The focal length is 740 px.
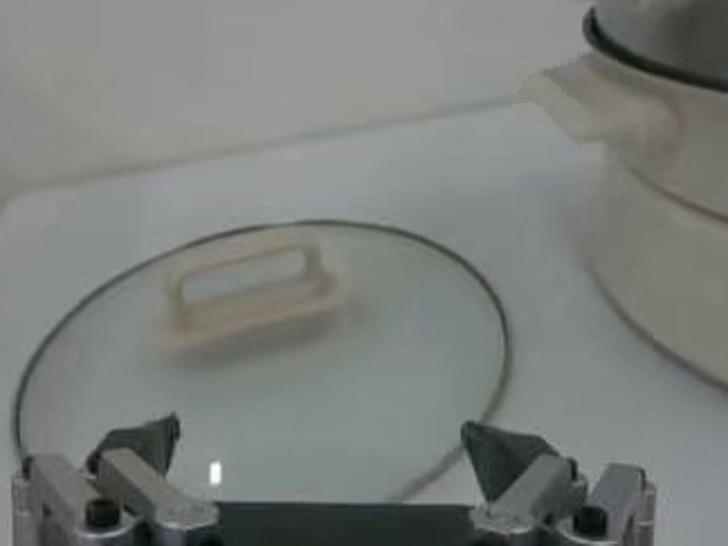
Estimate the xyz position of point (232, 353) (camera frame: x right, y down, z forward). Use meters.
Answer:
(-0.077, 0.047, 0.426)

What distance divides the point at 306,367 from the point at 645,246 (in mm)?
185

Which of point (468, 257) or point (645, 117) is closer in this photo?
point (645, 117)

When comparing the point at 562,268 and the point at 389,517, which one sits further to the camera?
the point at 562,268

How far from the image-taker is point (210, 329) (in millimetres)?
400

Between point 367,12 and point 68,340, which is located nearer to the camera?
point 68,340

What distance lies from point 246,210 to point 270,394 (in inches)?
8.56

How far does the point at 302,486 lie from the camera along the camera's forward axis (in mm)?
342

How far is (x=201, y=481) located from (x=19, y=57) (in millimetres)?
443

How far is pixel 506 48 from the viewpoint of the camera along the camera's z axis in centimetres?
66.5

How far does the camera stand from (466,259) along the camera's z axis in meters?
0.483

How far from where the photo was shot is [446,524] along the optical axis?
158 millimetres

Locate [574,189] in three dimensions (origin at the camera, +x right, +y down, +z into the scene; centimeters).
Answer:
(14.9, -5.9, 54.1)

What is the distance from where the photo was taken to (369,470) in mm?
346

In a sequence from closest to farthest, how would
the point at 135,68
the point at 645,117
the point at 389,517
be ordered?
1. the point at 389,517
2. the point at 645,117
3. the point at 135,68

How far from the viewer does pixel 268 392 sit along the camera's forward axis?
0.397m

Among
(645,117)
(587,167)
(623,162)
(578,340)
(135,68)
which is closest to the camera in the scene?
(645,117)

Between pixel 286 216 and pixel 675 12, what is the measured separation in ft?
1.068

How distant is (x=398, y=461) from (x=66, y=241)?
0.352m

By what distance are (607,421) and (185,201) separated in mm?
379

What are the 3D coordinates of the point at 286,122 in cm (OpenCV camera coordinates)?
(-7.2, -13.8, 67.3)

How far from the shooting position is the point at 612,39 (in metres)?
0.347

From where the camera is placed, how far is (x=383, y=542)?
0.150 m
